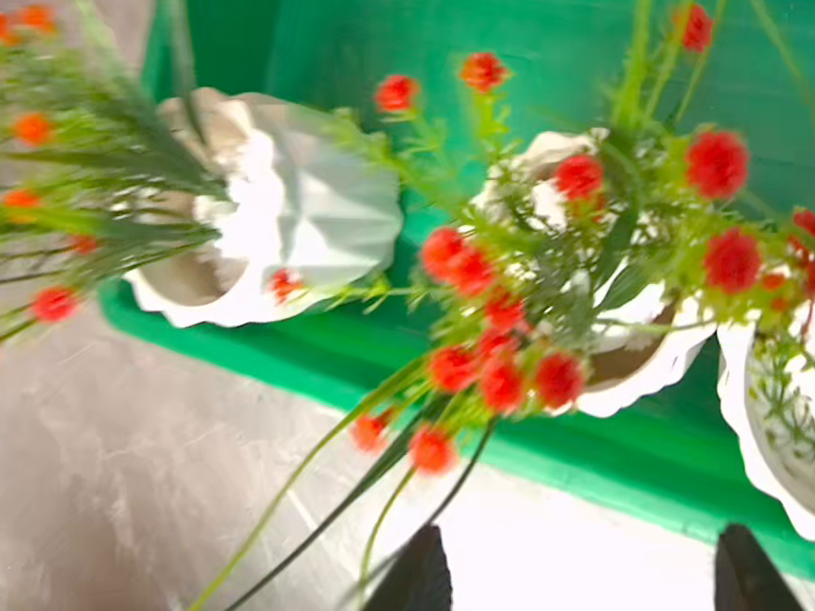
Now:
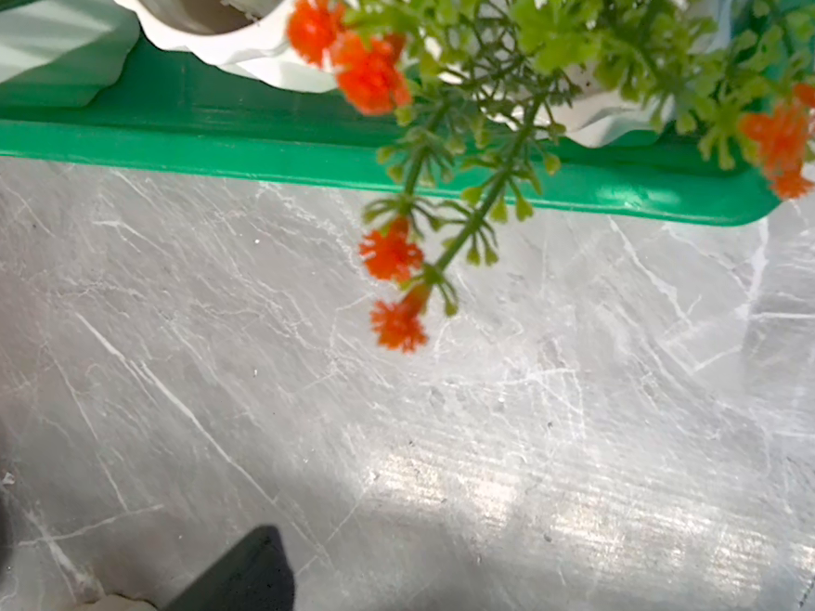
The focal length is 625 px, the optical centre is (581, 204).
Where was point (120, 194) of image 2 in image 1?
hidden
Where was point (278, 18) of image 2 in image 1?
[617, 397]
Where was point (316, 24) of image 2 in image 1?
moved
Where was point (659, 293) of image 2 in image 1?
out of view
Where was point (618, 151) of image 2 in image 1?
out of view
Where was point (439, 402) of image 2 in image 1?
out of view
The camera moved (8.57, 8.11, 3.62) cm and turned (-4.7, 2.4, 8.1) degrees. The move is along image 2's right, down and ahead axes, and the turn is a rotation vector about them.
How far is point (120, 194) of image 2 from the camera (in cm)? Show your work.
In image 1: hidden, so can't triangulate
Depth by eye: about 27.6 cm
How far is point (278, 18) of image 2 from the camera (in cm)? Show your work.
In image 1: (617, 397)
Lens distortion: small, but non-square pixels can throw off triangulation
Depth by eye: about 15.7 cm
